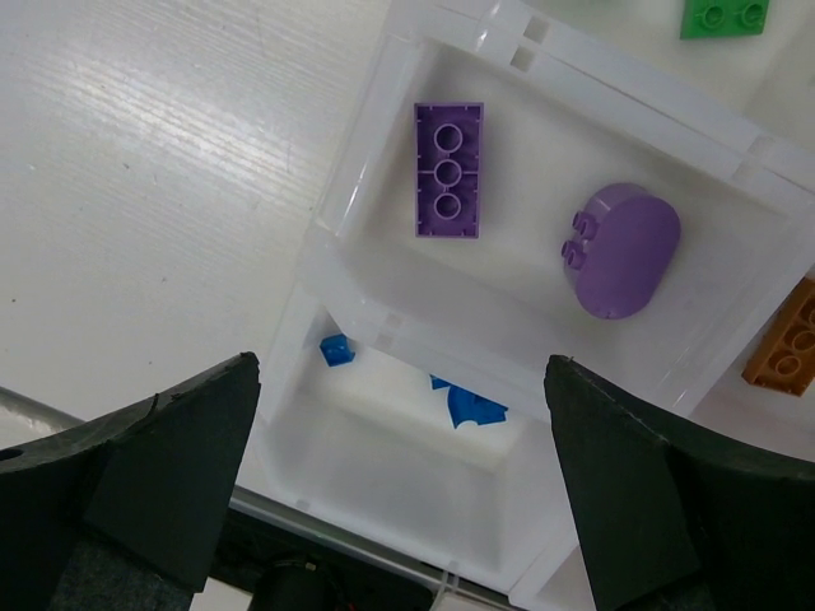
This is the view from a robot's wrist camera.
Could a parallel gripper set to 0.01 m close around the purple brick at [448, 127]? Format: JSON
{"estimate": false}
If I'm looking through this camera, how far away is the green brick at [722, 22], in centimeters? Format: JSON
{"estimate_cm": 21.3}
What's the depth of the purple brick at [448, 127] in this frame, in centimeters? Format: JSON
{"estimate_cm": 23.1}
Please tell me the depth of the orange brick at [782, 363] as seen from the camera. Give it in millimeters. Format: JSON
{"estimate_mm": 274}
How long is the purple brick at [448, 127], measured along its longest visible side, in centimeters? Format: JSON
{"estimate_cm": 6.1}
